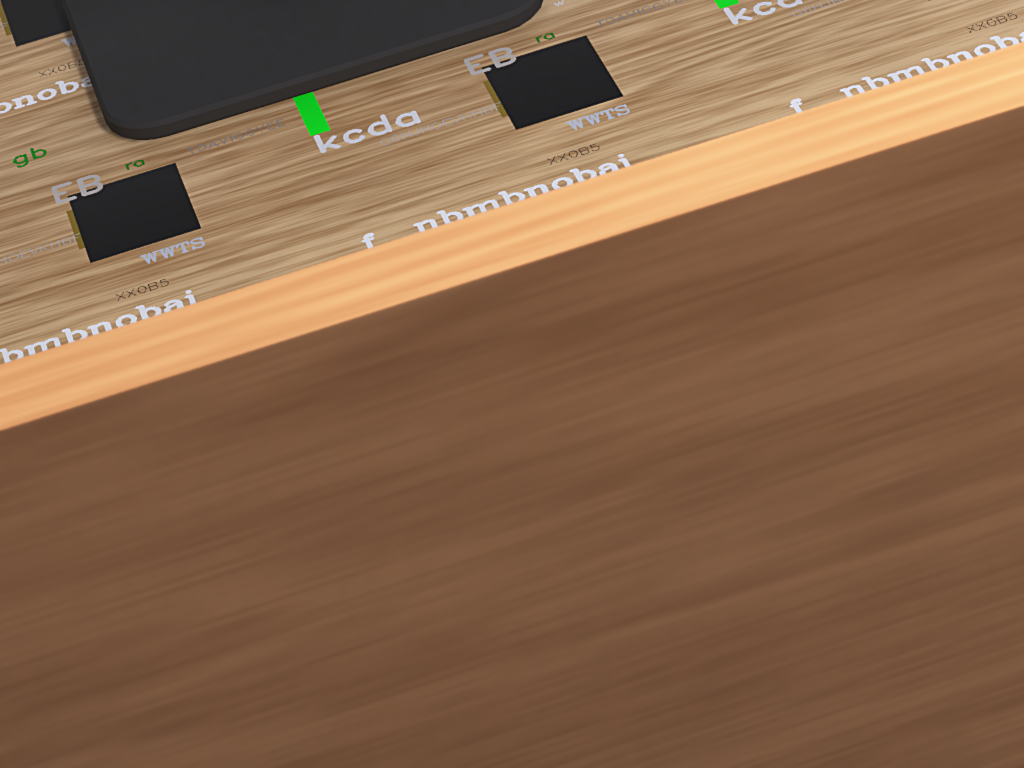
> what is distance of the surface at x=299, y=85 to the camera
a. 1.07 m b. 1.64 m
b
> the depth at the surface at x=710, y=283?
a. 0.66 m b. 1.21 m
a
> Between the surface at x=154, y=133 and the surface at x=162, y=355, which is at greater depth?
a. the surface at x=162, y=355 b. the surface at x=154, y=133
b
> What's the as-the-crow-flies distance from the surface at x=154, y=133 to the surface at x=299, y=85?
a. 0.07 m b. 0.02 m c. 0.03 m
a
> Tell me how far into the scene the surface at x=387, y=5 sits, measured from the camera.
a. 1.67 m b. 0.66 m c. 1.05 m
a
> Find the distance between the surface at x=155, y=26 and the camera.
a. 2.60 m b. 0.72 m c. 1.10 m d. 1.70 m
d
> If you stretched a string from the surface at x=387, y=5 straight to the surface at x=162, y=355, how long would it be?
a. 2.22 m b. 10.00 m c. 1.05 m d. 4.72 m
c
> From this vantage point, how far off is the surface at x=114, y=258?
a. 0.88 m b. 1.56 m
b
